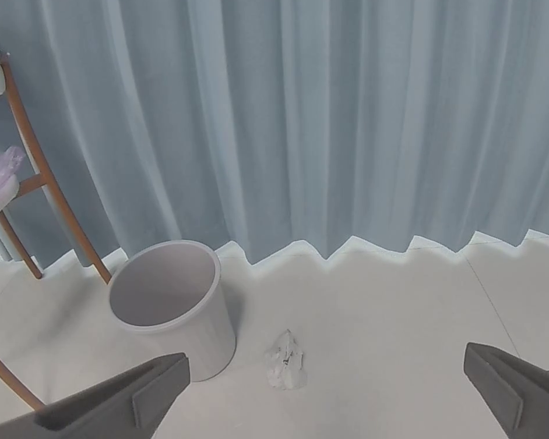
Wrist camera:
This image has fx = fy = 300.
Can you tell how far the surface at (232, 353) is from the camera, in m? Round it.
0.65 meters
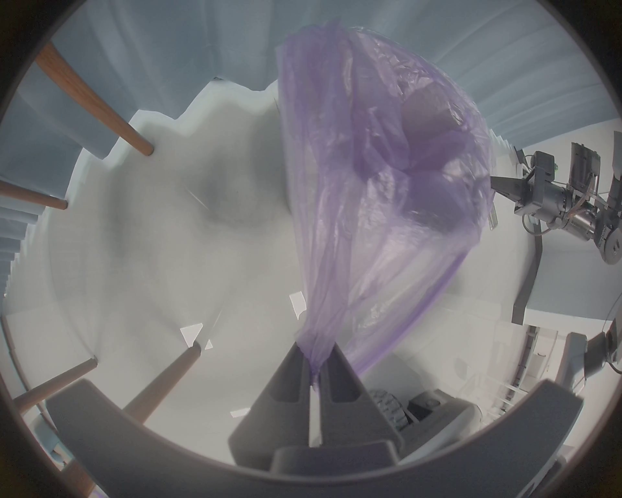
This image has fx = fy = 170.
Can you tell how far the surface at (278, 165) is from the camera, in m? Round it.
0.31 meters
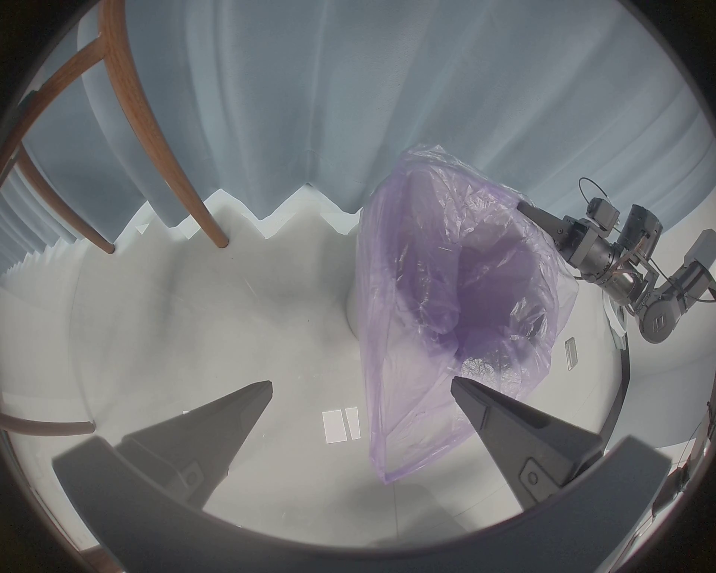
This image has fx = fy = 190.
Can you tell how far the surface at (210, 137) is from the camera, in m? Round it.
0.22 meters
